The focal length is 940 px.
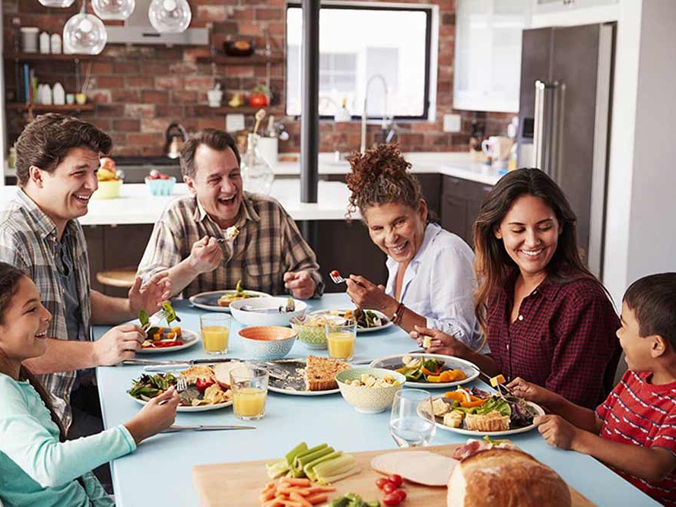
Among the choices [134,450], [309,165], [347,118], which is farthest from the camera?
[347,118]

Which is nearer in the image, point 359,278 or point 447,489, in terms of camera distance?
point 447,489

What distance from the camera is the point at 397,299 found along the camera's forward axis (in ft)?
10.3

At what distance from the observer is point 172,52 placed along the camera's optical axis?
698cm

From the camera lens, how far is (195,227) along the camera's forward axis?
328cm

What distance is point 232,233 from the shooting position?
129 inches

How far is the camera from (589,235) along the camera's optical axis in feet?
16.7

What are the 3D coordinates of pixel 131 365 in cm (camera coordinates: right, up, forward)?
(-53, -29, 240)

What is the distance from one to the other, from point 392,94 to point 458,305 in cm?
508

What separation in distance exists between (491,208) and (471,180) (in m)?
3.97

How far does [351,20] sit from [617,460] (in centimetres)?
606

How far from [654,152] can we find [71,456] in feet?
12.6

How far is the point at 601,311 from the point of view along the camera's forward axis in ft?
7.77

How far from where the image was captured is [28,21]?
6.68 metres

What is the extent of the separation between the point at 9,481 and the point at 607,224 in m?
3.84

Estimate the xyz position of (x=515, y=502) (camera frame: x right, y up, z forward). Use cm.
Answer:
(26, -36, 135)

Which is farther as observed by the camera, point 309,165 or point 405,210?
point 309,165

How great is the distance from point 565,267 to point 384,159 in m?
0.69

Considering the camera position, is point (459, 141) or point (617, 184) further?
point (459, 141)

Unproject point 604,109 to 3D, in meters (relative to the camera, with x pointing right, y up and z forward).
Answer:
(1.39, 0.75, 4.92)

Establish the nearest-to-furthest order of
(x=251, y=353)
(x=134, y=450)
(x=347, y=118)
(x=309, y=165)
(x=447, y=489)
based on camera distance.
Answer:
(x=447, y=489) < (x=134, y=450) < (x=251, y=353) < (x=309, y=165) < (x=347, y=118)

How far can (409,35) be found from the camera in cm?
764

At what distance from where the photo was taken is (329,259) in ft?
15.9
